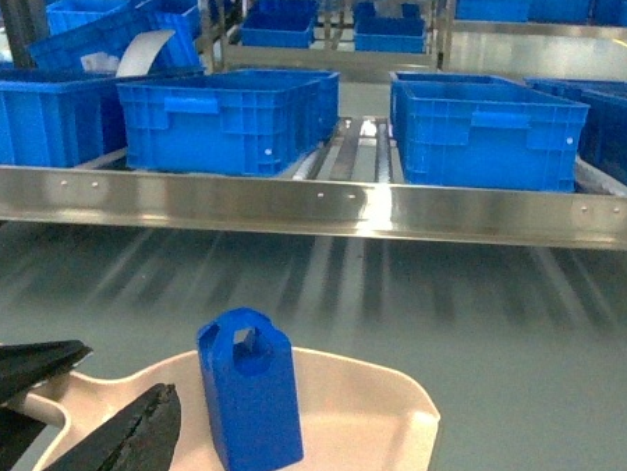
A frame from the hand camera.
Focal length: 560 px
Can you tell how far the surface at column 70, row 383 is from the camera?
Estimated at 310 mm.
the depth at the tray @ column 357, row 460?
Around 318 mm.
Can you tell me which is farther away, the surface at column 197, row 135 or the surface at column 48, row 41?
Farther: the surface at column 48, row 41
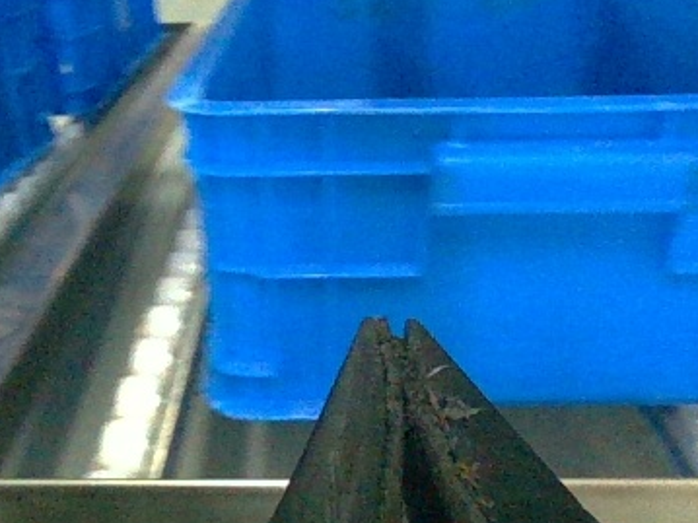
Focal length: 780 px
Can you tell how far the surface at column 12, row 210 is from the camera?
Estimated at 624 mm.
the depth at the surface at column 34, row 209?
Around 619 mm.
Can you tell me which is farther away, the surface at column 417, row 415 or the surface at column 693, row 356?
Farther: the surface at column 693, row 356
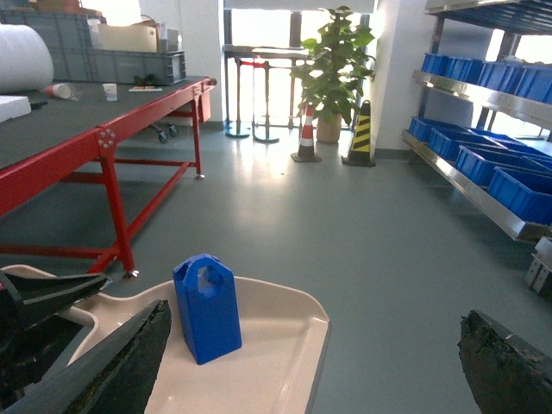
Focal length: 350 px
Can you tell how far the tray @ column 276, row 361 is from the camera?
Estimated at 316 mm.
the depth at the surface at column 18, row 188?
Around 975 mm.
Can you tell me which is farther away, the surface at column 178, row 326 or the surface at column 5, row 170?
Farther: the surface at column 5, row 170
